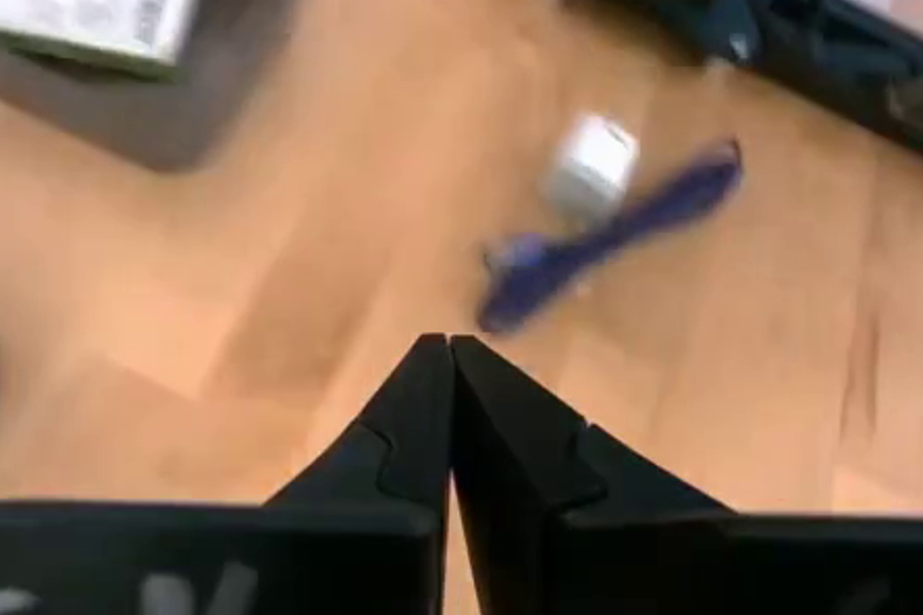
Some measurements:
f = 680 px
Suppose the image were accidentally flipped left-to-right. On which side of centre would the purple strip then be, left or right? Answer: left
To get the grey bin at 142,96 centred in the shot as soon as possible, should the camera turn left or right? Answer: left
